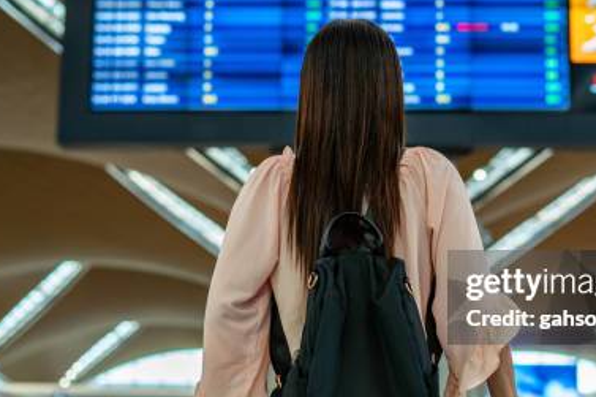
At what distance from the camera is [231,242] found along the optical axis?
8.13 ft

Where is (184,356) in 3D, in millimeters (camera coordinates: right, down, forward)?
(-6556, 9125, 67459)

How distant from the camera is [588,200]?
31461 mm

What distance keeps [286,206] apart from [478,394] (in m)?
14.9

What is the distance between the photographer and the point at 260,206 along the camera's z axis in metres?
2.50

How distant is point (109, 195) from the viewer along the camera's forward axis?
34062 millimetres

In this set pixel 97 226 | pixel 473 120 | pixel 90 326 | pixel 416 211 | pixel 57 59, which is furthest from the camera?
pixel 90 326

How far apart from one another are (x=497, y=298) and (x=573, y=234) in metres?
33.4

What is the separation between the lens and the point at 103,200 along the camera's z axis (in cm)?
3436

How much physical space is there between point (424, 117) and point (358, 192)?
5.04 meters

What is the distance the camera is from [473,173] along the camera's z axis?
2547 cm

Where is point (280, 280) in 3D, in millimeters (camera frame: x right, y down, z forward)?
(-37, 175, 2472)

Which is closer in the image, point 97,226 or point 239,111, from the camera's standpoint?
point 239,111

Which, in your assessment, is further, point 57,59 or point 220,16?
point 57,59

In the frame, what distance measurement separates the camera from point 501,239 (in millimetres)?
35846

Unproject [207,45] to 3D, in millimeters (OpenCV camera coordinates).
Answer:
(-594, -1013, 7696)

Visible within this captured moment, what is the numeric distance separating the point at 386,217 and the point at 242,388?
0.48 meters

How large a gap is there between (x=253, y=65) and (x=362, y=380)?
560cm

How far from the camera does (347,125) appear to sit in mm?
2429

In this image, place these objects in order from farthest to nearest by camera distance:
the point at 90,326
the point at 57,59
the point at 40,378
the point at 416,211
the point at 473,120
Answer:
the point at 40,378 > the point at 90,326 > the point at 57,59 > the point at 473,120 > the point at 416,211

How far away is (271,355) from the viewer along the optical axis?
2507 mm

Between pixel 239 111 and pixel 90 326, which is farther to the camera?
pixel 90 326

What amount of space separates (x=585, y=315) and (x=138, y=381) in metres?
66.2
